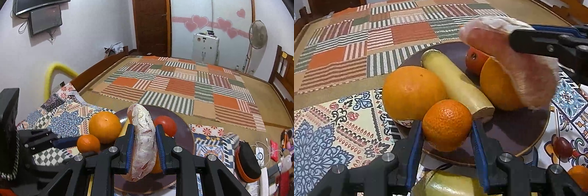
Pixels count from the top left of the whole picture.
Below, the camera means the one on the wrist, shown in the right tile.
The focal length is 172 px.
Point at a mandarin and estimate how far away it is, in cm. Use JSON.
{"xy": [446, 124], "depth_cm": 10.2}
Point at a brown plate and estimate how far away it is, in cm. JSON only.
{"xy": [536, 124], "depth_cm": 16.3}
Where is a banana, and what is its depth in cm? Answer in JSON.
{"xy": [456, 85], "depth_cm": 17.6}
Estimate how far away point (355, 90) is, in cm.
45.9
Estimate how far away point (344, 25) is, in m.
0.78
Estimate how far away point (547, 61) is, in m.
0.12
